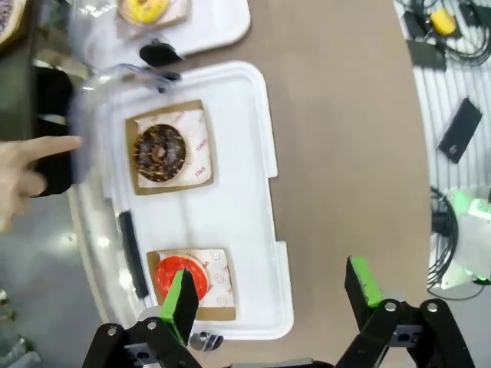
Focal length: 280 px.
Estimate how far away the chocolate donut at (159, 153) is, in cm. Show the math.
Real size: about 9.1 cm
Edges: (159, 124), (159, 182)
Size in the image = 182 - 124 = 58 px
Depth = focal length * real size / size in the image = 280 * 9.1 / 58 = 43.9 cm
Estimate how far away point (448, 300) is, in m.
0.51
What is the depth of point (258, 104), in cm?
39.0
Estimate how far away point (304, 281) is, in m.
0.43
